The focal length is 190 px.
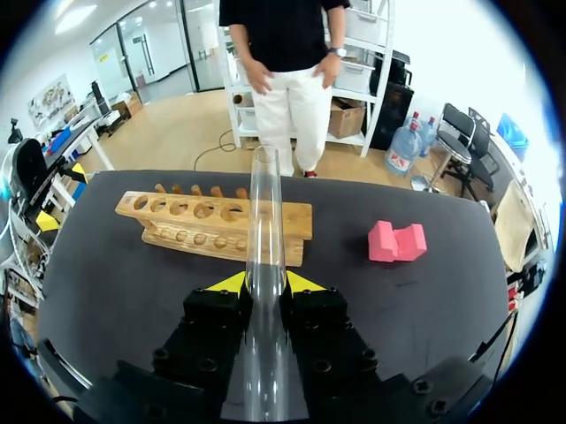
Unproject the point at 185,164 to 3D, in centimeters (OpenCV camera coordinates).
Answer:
(-79.1, -37.8, 155.6)

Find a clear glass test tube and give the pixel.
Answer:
[264,203]

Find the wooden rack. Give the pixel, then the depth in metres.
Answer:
(212, 225), 0.165 metres

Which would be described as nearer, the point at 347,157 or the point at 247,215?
the point at 247,215

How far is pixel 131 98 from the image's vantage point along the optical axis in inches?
95.93

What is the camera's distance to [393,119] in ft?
4.171

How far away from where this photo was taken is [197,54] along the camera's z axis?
2.283 metres

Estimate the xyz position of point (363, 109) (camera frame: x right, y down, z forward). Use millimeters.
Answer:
(741, -790, 1244)

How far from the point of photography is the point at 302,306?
7.0 centimetres

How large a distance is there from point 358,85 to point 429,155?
1.386 meters

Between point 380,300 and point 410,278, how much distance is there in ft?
0.207

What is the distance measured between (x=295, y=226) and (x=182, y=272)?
0.550 feet

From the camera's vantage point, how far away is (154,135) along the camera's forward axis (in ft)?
6.378

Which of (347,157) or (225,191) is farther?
(347,157)

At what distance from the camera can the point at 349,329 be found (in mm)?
60

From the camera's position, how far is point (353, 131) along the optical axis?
54.95 inches

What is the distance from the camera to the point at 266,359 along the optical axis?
2.84 inches

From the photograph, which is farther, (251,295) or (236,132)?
(236,132)

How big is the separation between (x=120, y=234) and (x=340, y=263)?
361 millimetres
